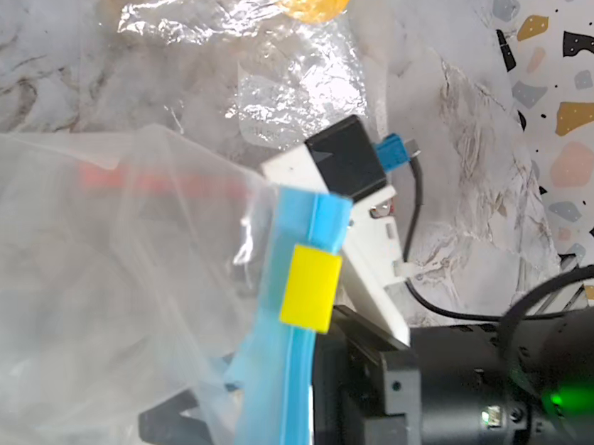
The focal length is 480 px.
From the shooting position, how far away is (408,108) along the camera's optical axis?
48.9 cm

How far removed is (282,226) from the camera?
84 millimetres

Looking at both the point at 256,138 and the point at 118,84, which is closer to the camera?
the point at 118,84

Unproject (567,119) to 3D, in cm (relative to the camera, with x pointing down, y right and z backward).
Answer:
(-12.9, 36.2, -65.9)

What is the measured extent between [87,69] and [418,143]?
0.324m

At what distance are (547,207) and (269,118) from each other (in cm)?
51.9

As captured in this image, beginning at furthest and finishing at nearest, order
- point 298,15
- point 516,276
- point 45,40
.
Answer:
1. point 516,276
2. point 298,15
3. point 45,40

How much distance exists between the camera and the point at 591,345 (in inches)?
6.72

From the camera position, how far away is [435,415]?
190 millimetres

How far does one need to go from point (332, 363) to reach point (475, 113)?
46.4 cm

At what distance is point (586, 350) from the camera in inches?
6.75

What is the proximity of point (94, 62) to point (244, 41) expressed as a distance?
0.119 m

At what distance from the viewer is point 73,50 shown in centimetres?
28.3

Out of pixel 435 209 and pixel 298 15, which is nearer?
pixel 298 15

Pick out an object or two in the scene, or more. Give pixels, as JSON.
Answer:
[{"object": "yellow slider", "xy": [310, 287]}]

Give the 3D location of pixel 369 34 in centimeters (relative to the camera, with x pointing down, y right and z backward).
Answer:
(-16.8, 6.8, -46.4)

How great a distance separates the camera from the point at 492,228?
1.851ft

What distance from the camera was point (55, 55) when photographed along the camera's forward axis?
0.904ft
